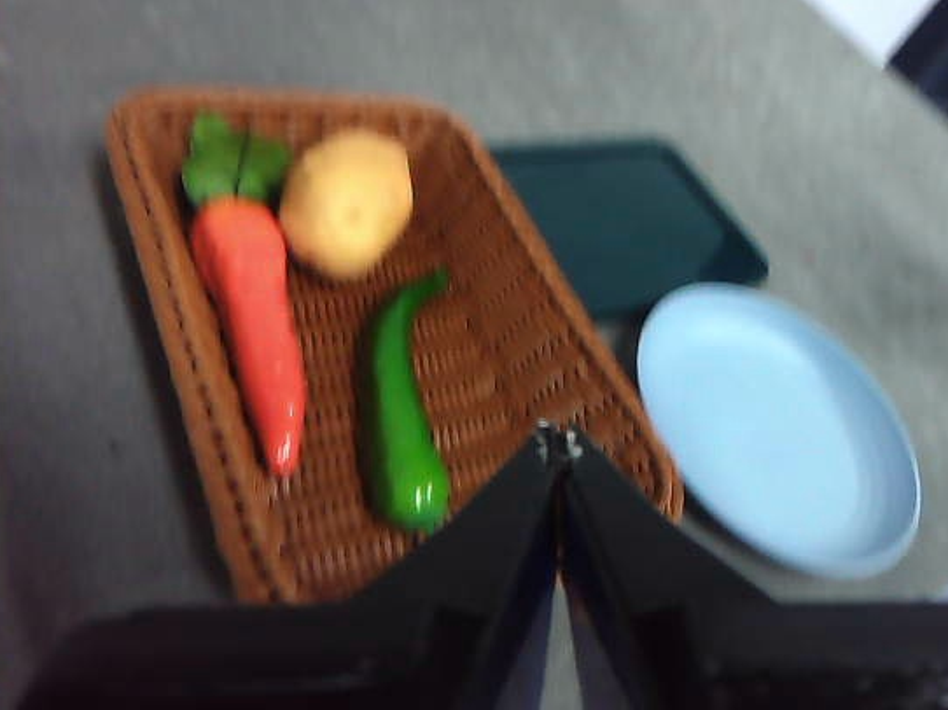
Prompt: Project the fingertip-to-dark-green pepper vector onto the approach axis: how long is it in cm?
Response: 19.8 centimeters

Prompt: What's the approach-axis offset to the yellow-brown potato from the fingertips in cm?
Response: 26.7 centimeters

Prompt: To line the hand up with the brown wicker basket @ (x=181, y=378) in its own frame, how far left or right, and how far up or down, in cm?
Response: left 14.2 centimeters, down 6.4 centimeters

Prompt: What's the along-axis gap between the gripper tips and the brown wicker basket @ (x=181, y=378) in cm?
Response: 16.3 centimeters

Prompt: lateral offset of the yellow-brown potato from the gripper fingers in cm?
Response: left 10.2 centimeters

